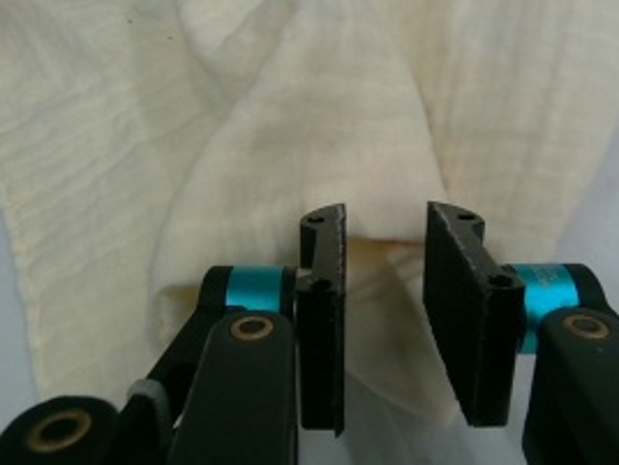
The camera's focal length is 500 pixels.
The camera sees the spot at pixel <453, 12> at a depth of 14.6 cm.
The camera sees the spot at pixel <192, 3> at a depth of 17.1 cm.
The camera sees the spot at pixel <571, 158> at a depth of 12.3 cm.
